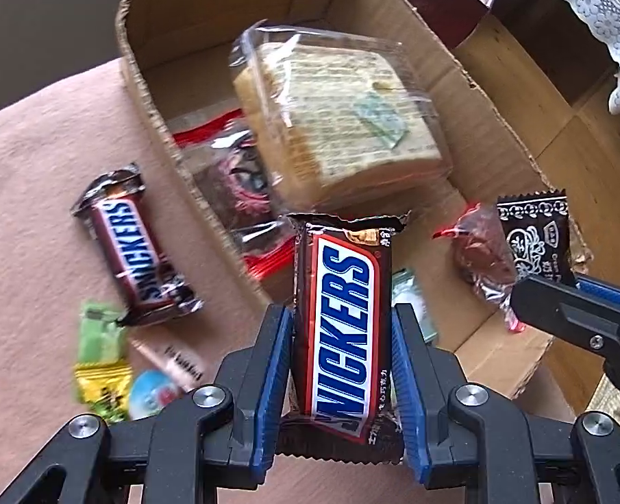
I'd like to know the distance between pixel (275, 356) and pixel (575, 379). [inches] 28
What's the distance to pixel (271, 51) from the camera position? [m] 0.18
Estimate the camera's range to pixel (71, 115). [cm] 20
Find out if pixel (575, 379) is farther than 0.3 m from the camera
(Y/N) Y
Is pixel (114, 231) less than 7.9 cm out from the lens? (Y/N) N
